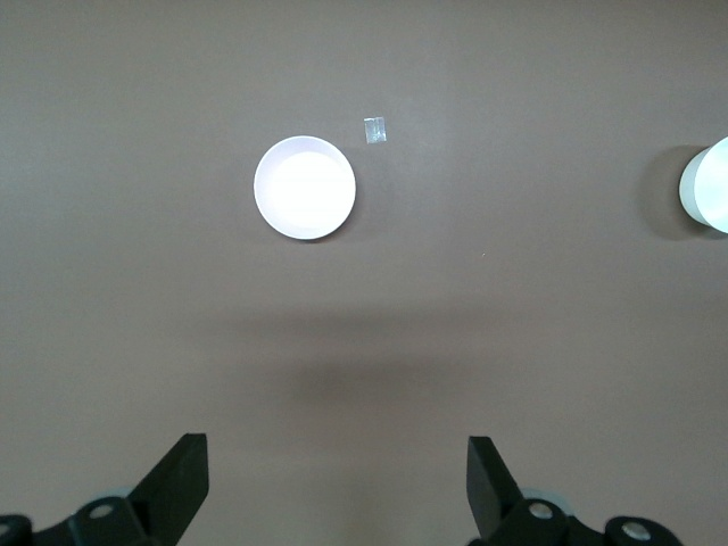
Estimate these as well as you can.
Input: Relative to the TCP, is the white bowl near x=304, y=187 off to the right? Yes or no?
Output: No
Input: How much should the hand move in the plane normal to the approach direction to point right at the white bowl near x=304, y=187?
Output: Go 7.0 cm left and 14.1 cm up.
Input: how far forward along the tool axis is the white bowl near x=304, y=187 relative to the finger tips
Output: 40.1 cm from the fingertips.
